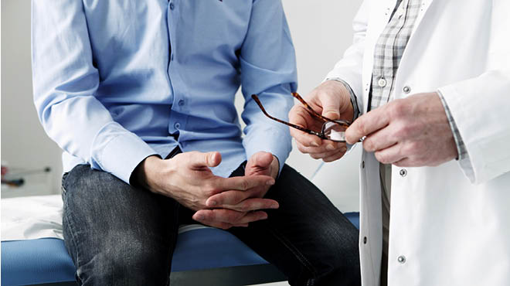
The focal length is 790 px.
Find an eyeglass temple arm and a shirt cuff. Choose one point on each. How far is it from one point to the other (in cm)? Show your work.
Eyeglass temple arm: pixel (285, 122), depth ≈ 105.4 cm
Shirt cuff: pixel (454, 131), depth ≈ 96.4 cm
Difference in the image plane ≈ 20.4 cm
Depth difference = 105.4 − 96.4 = 9.0 cm
Straight-line distance = √(difference in the image plane² + depth difference²) = √(20.4² + 9.0²) = 22.3 cm
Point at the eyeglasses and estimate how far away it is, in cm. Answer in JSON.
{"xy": [327, 127], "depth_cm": 110.1}
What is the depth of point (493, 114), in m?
0.962
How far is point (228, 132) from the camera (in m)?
1.472
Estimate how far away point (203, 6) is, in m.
1.434
